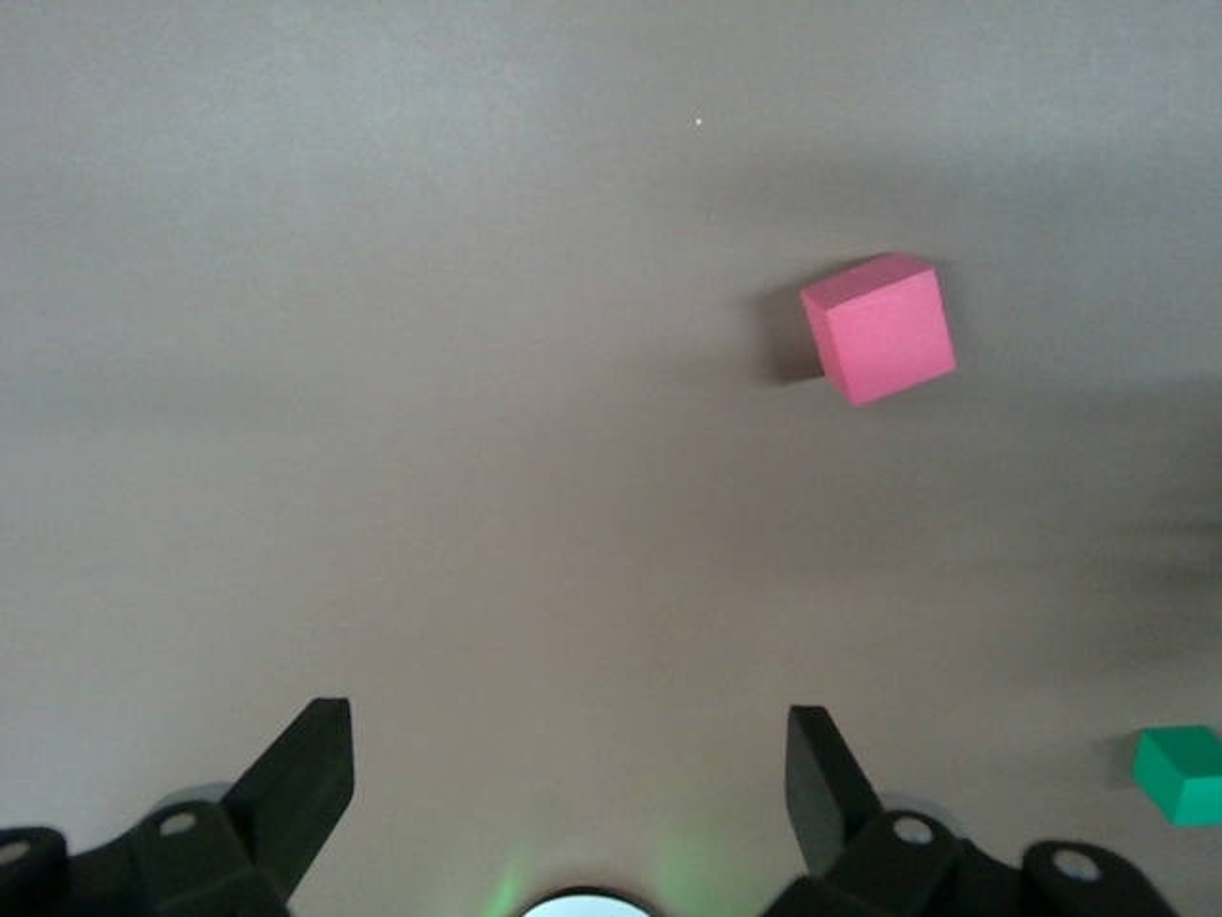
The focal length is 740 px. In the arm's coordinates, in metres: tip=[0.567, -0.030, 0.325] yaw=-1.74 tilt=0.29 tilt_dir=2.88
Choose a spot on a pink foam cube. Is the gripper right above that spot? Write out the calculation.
Pink foam cube: at (875, 316)
Going straight down, the gripper lands at: (611, 373)
Gap right in the image ≈ 0.144 m
Gap up in the image ≈ 0.045 m
Image right, in the arm's axes = (cos(yaw), sin(yaw)) = (cos(-1.74), sin(-1.74)) = (-0.168, -0.986)
Image up, in the arm's axes = (-sin(yaw), cos(yaw)) = (0.986, -0.168)
Move = gap right * image right + gap up * image up = 0.144 * (-0.168, -0.986) + 0.045 * (0.986, -0.168) = (0.020, -0.150) m
Goal = tip + move = (0.567, -0.030) + (0.020, -0.150) = (0.587, -0.180) m
Length of the move = sqrt(0.020^2 + (-0.150)^2) = 0.151 m
Lined up (within 0.02 m)? 0.151 >= 0.02, so no
